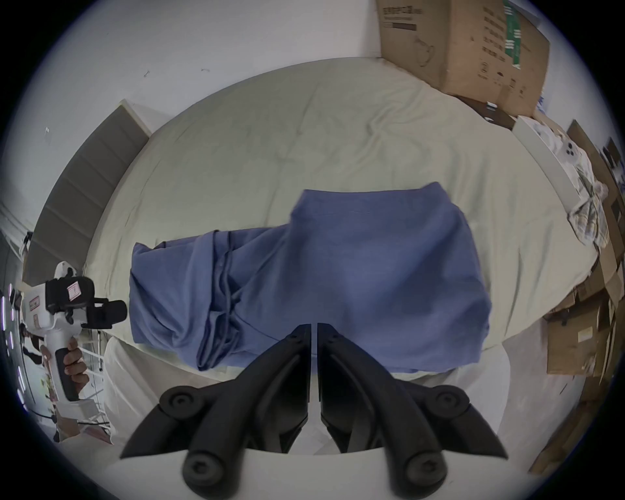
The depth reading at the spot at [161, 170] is 37.9 centimeters.
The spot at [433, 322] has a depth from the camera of 13.7 centimeters.
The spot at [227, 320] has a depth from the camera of 17.8 centimeters.
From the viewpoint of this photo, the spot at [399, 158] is 22.6 centimeters away.
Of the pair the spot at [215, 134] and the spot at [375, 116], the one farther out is the spot at [215, 134].
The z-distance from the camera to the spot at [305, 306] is 17.5 centimeters.
